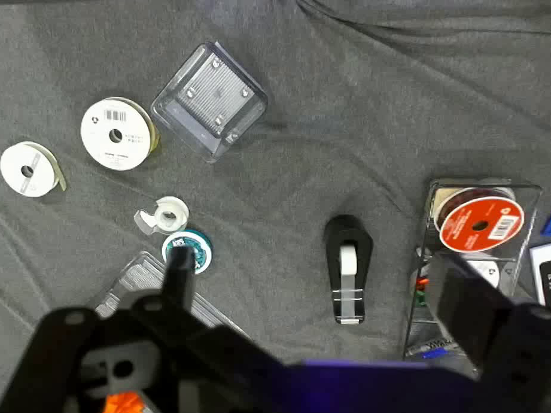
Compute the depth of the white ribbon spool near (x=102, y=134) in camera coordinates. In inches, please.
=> 24.8 in
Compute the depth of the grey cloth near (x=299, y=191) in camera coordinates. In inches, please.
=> 25.5 in
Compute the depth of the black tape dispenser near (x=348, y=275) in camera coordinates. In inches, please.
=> 24.1 in
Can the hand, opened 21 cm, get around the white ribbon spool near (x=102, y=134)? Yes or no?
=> Yes
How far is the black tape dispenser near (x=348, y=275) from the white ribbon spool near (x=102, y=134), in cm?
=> 40.2 cm
